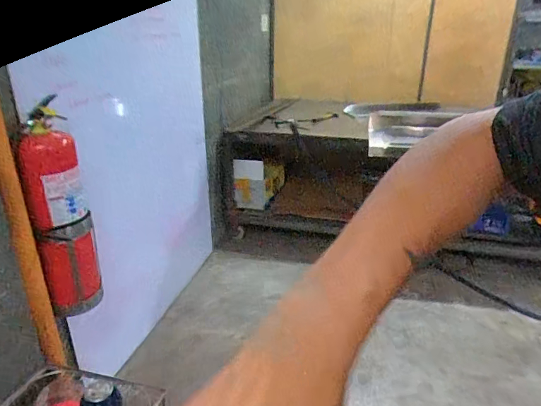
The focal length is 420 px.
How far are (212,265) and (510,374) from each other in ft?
4.853

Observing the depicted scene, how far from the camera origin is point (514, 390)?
1.598 m

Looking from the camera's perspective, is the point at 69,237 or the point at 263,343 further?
the point at 263,343

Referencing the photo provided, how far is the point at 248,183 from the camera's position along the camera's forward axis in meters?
2.497

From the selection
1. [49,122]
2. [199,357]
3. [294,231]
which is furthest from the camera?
[294,231]

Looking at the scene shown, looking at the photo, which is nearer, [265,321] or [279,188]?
[265,321]

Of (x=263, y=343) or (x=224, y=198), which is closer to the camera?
(x=263, y=343)

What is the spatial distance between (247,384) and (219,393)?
0.016m

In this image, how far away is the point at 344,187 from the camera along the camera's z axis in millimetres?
2381

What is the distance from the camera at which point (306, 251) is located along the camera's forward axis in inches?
106.41

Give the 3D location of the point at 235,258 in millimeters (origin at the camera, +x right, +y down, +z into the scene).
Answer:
(-204, 322, 2431)

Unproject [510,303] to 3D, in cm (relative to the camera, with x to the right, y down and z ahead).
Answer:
(115.1, 48.5, 198.9)

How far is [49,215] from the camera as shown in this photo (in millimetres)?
1110

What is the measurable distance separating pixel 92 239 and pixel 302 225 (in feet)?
5.125

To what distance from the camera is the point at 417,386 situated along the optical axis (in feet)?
4.998

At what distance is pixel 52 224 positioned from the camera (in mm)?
1134

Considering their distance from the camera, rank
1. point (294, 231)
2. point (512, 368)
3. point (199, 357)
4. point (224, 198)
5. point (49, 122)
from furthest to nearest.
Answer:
point (294, 231)
point (224, 198)
point (199, 357)
point (512, 368)
point (49, 122)

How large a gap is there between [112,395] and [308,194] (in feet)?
5.970

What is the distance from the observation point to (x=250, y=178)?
248.3 cm

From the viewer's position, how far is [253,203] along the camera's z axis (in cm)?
252.8

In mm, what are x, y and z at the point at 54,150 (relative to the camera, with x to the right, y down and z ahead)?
(-590, -144, 1143)

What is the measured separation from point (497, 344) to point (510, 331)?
13.1 centimetres

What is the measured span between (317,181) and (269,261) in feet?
1.767
